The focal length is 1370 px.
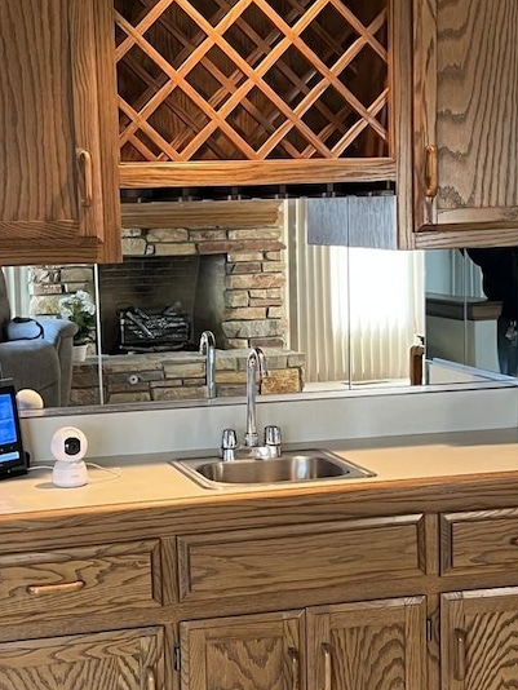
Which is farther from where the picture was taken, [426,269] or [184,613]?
[426,269]

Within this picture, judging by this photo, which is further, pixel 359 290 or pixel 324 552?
pixel 359 290

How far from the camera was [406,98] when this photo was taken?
3.21 metres

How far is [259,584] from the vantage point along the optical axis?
2944mm

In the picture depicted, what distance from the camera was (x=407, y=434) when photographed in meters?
3.63

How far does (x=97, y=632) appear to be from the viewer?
9.41 feet

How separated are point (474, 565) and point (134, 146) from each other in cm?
122

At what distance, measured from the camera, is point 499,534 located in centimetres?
309

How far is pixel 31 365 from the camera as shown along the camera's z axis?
3351 millimetres

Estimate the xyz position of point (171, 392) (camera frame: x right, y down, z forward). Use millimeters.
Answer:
(-220, 118, 3445)

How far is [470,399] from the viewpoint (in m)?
3.68

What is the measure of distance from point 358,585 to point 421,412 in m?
0.75

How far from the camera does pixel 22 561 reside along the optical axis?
110 inches

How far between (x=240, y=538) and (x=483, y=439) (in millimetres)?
885

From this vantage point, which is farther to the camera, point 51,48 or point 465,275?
point 465,275

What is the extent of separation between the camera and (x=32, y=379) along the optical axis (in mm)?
3362

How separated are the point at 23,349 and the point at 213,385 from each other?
485mm

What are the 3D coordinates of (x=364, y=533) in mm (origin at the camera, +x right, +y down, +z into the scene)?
(232, 412, 3000)

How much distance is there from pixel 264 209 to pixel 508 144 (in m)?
0.62

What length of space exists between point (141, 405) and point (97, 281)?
33cm

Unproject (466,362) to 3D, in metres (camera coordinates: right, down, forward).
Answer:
(0.56, 0.05, 3.67)
